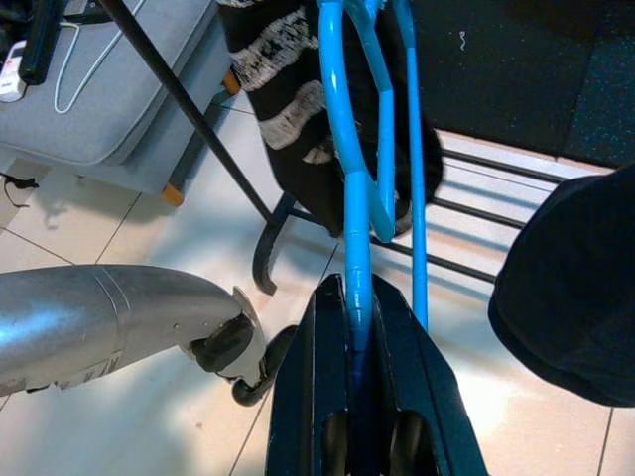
closest between the point at (145,233) and the point at (150,95)	point at (150,95)
sensor-to-point at (177,334) distance (meters)	0.448
the point at (346,108) or the point at (625,83) farther away	point at (625,83)
the point at (176,210)-the point at (248,66) closer to camera	point at (248,66)
estimated 3D distance, the point at (145,233) to the point at (150,95) (meters)	0.403
